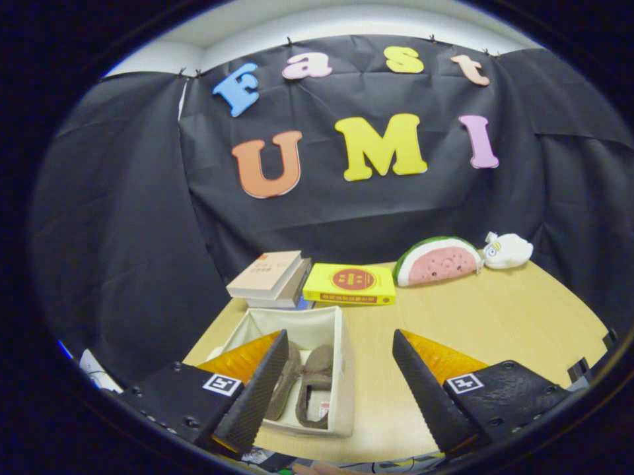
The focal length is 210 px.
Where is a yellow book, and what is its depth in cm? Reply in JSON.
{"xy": [351, 284], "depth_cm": 61.8}
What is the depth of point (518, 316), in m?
0.397
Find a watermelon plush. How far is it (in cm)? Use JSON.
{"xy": [438, 262], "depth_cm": 61.9}
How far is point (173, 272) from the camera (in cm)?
70.4
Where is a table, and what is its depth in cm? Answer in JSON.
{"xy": [487, 317], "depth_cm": 43.8}
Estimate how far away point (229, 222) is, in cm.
89.5
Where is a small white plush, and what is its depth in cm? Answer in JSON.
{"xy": [507, 250], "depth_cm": 59.1}
